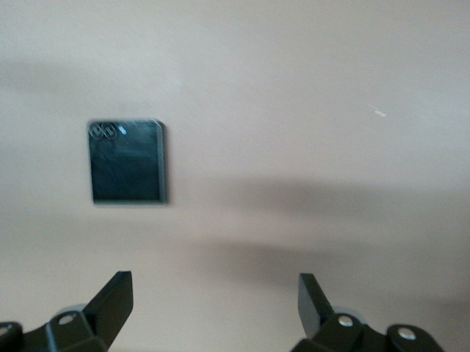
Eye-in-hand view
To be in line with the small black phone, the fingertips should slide 95 mm left.
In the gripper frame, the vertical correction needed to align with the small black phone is 76 mm up.
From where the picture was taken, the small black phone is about 276 mm away.
